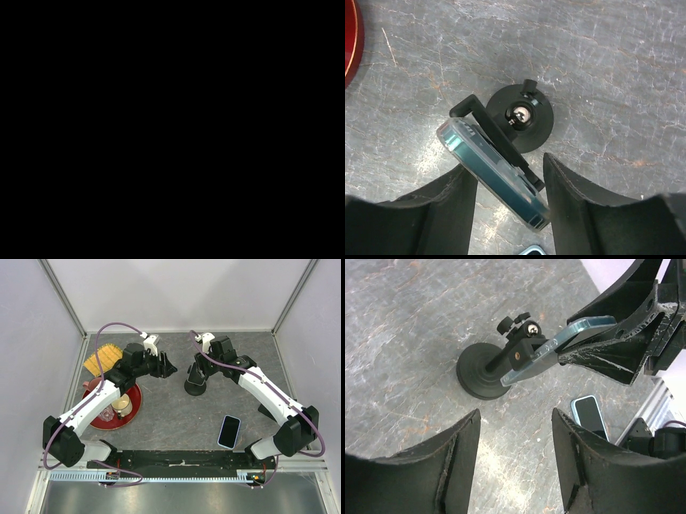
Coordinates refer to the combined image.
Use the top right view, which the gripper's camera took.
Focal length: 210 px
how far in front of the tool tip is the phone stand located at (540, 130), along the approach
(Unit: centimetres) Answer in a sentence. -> In the gripper's forward direction, the gap from the tips to the phone stand located at (540, 130) measures 13.2 centimetres.
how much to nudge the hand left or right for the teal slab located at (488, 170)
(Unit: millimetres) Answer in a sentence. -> The left/right displacement of the teal slab located at (488, 170) relative to the tool tip is 11 millimetres left.
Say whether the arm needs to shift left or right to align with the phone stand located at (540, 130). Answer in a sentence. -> Relative to my fingers, the phone stand located at (540, 130) is on my right.
